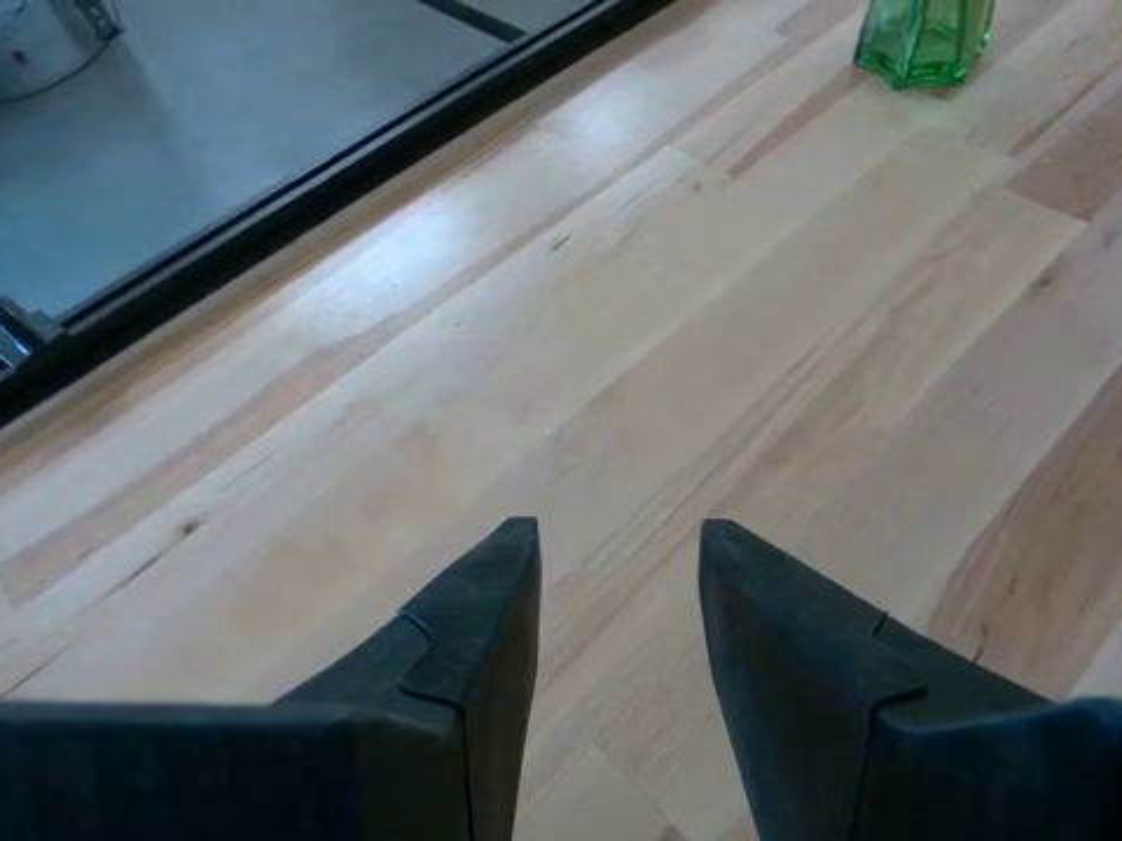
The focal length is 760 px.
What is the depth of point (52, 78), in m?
2.48
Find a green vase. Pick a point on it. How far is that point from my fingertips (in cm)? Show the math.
Where the fingertips would meet: at (629, 560), depth ≈ 11.0 cm
Green vase: at (924, 36), depth ≈ 38.1 cm
Ahead = object depth − fingertip depth = 38.1 − 11.0 = 27.1 cm
Right of the fingertips ≈ 17.6 cm
Down from the fingertips ≈ -21.8 cm
Distance = √(ahead² + right² + down²) = √(27.1² + 17.6² + (-21.8)²) = 39.0 cm
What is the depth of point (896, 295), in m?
0.32
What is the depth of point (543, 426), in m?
0.30
